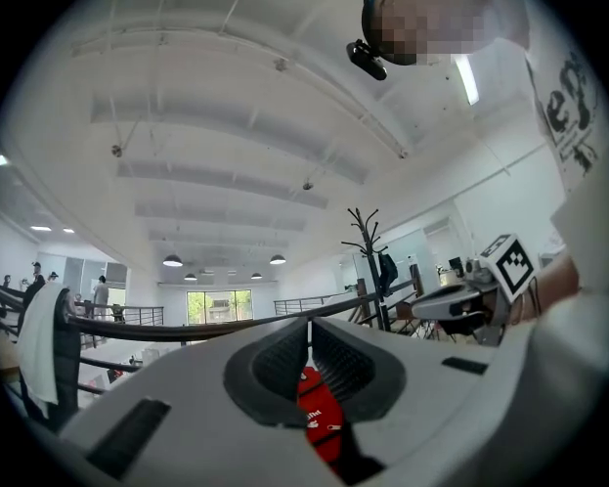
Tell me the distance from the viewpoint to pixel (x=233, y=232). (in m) Around 5.095 m.
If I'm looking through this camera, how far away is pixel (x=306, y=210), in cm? Around 486.3 cm.
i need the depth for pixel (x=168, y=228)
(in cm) Around 391.9 cm.
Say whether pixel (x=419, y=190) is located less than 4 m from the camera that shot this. Yes.
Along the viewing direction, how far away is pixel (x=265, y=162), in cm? Around 285.6 cm.
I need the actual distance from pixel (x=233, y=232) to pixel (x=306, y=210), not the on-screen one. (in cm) Around 278.4 cm.
